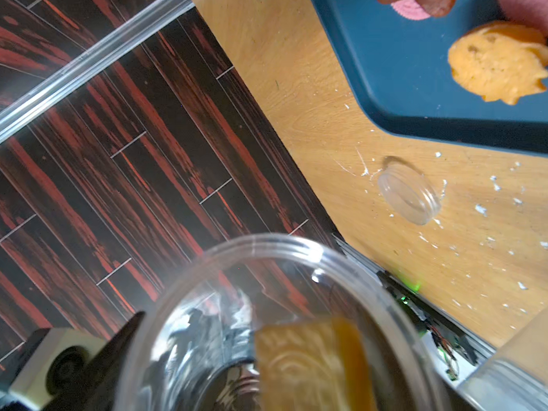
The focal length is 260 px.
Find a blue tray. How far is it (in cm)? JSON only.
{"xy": [390, 51], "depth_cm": 19.3}
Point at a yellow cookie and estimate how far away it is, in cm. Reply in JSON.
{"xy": [498, 60], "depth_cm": 12.1}
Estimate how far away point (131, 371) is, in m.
0.079
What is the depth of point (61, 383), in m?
0.138
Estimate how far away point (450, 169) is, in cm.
21.8
